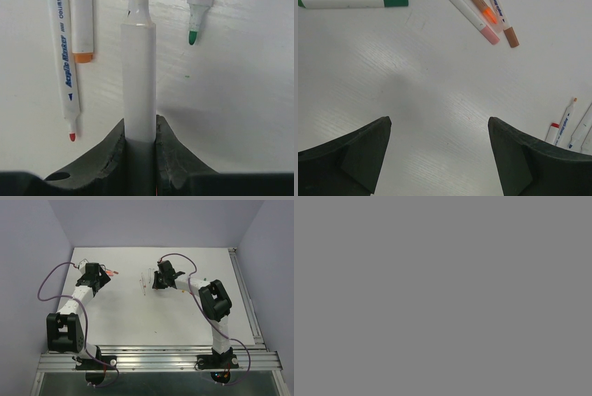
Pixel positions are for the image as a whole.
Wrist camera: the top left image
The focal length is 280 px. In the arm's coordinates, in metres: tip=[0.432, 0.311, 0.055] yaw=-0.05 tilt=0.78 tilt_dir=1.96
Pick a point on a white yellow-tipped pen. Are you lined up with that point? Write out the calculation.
White yellow-tipped pen: at (139, 71)
Where the gripper would land if lowered straight down: (156, 114)
Gap right in the image ≈ 0.015 m, after correcting for the viewing angle (in raw pixels, the point is left of the landing spot)
Gap up in the image ≈ 0.033 m
Image right, in the arm's axes = (cos(yaw), sin(yaw)) = (cos(-0.05), sin(-0.05)) = (0.999, -0.050)
Image up, in the arm's axes = (-sin(yaw), cos(yaw)) = (0.050, 0.999)
Move = gap right × image right + gap up × image up = 0.015 × (0.999, -0.050) + 0.033 × (0.050, 0.999) = (0.017, 0.032) m
Target = tip + move = (0.432, 0.311) + (0.017, 0.032) = (0.449, 0.343) m
Distance to move = √(0.017² + 0.032²) = 0.036 m
Lined up (within 0.02 m)? 0.036 ≥ 0.02, so no
